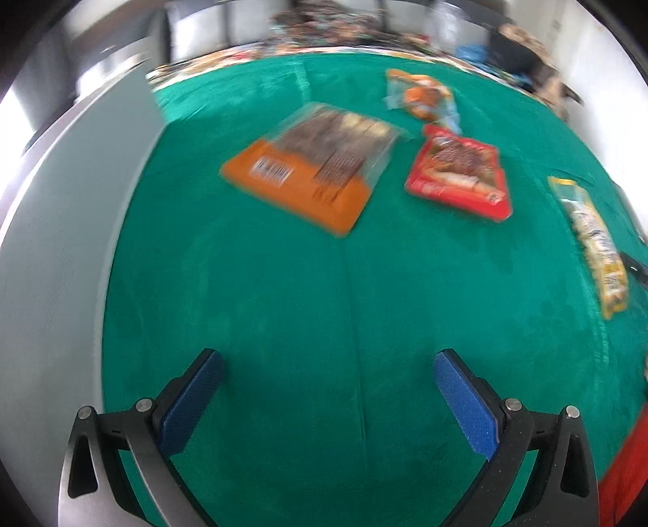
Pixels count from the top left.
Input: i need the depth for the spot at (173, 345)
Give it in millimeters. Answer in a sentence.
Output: The camera sees the spot at (173, 345) at a depth of 112 millimeters.
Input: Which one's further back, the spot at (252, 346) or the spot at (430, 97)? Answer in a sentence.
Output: Measured from the camera, the farther of the spot at (252, 346) and the spot at (430, 97) is the spot at (430, 97).
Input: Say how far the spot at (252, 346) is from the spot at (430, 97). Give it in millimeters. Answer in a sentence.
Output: Going straight from the spot at (252, 346) to the spot at (430, 97) covers 291 millimeters.
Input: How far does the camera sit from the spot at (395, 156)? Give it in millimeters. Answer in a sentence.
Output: Measured from the camera, the spot at (395, 156) is 172 millimeters away.
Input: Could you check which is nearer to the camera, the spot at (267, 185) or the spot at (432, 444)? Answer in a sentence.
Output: Of the spot at (267, 185) and the spot at (432, 444), nearest the camera position is the spot at (432, 444).
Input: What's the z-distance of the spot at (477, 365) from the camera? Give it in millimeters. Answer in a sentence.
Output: The camera is separated from the spot at (477, 365) by 107 millimeters.
